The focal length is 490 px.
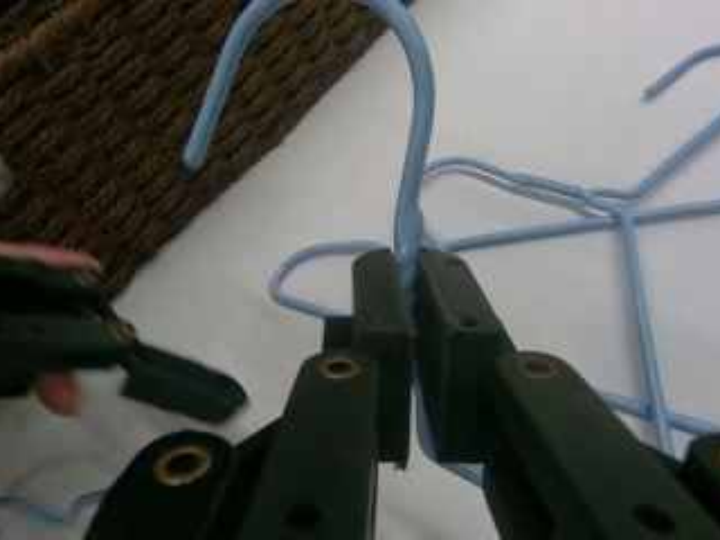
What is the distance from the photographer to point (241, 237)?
0.271 metres

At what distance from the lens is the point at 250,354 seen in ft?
0.757

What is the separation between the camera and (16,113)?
201 mm

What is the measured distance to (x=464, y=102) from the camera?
278 millimetres

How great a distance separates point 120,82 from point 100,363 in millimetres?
143

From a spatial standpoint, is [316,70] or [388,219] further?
[316,70]

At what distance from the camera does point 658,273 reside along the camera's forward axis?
19.8 centimetres

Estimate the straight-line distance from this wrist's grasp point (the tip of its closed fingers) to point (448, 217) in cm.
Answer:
13.6

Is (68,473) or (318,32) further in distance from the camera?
(318,32)

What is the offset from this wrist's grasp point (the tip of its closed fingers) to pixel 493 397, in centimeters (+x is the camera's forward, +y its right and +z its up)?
(-4.0, 1.1, -1.2)

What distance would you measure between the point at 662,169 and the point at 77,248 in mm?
281

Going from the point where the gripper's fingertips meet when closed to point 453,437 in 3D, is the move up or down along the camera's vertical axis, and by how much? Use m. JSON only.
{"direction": "down", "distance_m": 0.020}

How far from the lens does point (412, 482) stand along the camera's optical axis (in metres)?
0.183

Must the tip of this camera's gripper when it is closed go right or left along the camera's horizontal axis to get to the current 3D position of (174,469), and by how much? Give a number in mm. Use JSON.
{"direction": "left", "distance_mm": 31}

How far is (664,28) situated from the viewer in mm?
266

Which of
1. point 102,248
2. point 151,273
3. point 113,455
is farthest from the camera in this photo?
point 151,273

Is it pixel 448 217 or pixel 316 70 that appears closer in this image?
pixel 448 217

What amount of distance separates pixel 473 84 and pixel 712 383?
7.66 inches

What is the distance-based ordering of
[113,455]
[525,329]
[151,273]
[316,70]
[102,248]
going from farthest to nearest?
[316,70] > [151,273] > [102,248] > [113,455] > [525,329]

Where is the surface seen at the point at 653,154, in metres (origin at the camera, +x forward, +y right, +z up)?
(0.227, 0.137, 0.054)

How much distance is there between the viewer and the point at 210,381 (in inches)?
6.27

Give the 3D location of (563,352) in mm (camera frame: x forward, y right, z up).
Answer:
(193, 80, -32)

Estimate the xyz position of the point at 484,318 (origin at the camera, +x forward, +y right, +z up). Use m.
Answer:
(0.080, 0.020, -0.008)

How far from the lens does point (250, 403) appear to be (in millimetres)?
218

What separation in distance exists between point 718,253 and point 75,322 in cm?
23.6

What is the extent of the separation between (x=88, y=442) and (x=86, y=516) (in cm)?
3.3

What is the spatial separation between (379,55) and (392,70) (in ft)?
0.067
